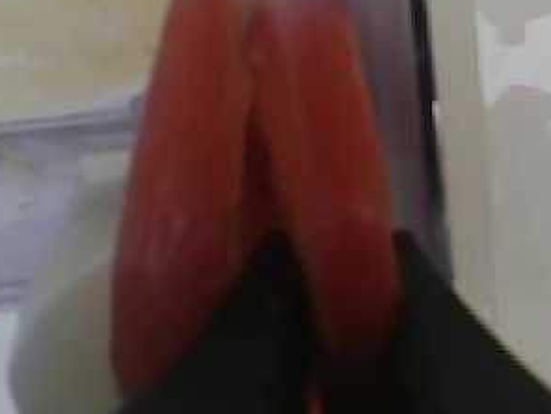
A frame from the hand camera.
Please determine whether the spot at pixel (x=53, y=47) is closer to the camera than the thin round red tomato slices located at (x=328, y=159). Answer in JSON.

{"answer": false}

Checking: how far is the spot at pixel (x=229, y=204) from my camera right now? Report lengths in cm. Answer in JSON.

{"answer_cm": 10.4}

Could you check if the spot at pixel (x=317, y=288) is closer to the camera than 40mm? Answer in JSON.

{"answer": false}

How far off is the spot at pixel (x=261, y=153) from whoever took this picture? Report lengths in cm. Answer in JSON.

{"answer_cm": 10.7}

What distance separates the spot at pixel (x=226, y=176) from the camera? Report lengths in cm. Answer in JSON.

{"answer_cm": 10.3}

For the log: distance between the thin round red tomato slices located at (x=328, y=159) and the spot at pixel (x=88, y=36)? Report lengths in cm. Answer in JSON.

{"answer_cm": 6.6}

